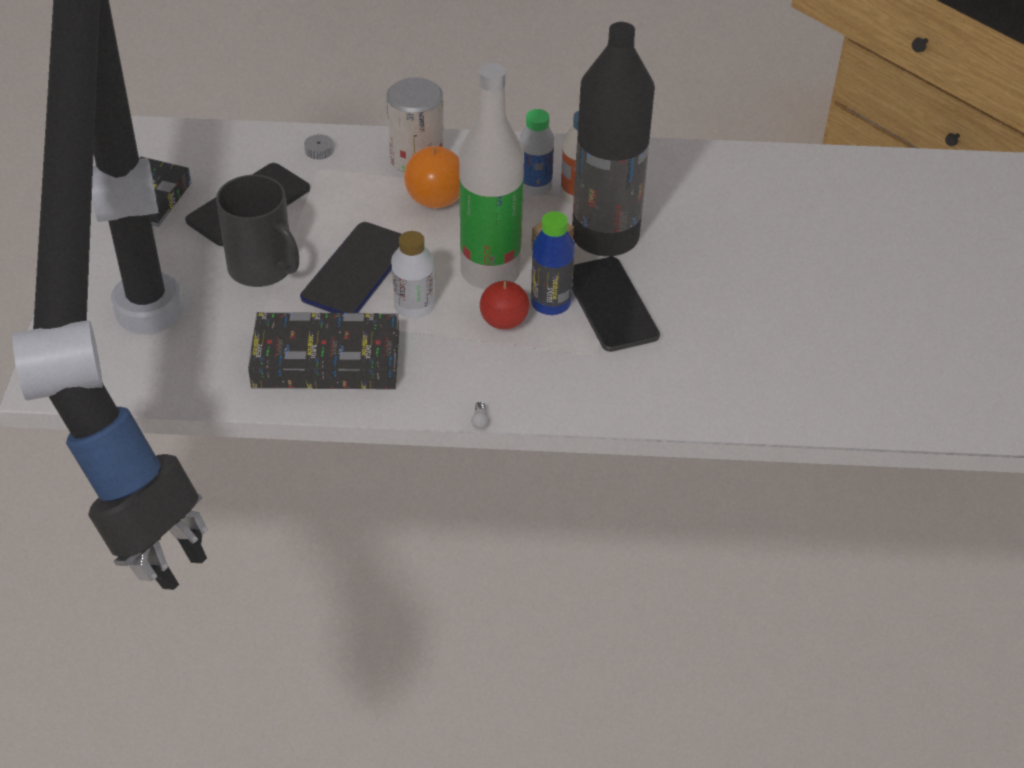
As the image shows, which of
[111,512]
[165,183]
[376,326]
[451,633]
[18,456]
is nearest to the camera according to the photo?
[111,512]

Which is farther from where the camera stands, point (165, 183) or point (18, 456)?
point (18, 456)

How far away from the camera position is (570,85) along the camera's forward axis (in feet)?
12.01

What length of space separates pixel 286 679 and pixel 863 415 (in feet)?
3.83

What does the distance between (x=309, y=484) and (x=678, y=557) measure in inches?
26.72

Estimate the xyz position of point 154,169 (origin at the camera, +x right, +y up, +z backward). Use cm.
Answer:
(-46.8, 28.1, -203.3)

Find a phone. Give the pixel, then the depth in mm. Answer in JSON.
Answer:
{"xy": [353, 270], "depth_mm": 1936}

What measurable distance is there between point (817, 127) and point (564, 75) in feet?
1.99

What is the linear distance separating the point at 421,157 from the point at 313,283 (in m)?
0.22

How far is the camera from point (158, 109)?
140.58 inches

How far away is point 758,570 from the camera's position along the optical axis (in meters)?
2.71

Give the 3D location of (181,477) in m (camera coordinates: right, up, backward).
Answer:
(-0.314, -0.089, -1.475)

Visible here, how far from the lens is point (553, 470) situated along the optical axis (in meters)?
2.86

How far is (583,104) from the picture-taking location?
183.1 cm

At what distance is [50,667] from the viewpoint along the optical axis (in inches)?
100.50

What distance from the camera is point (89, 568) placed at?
2.69 metres

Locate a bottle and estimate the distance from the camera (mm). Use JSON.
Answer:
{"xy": [413, 276], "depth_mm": 1841}

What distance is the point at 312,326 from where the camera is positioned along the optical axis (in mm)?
1831

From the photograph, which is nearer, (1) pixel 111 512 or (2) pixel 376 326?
(1) pixel 111 512
